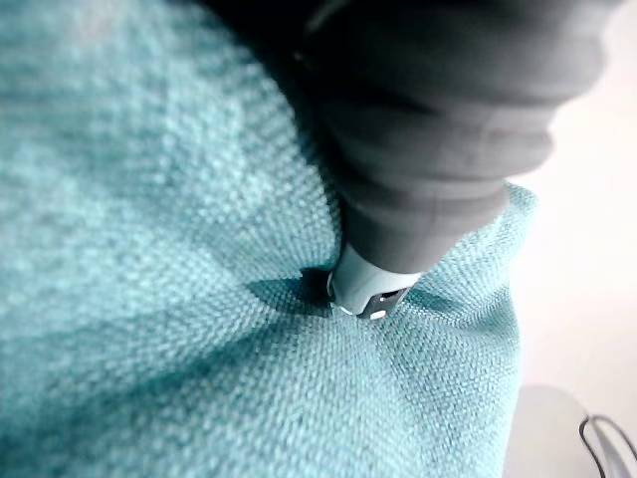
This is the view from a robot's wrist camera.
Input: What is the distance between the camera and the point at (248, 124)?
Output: around 6.4 cm
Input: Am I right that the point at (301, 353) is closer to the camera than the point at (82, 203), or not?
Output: nope
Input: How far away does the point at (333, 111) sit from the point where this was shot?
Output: around 6.1 cm
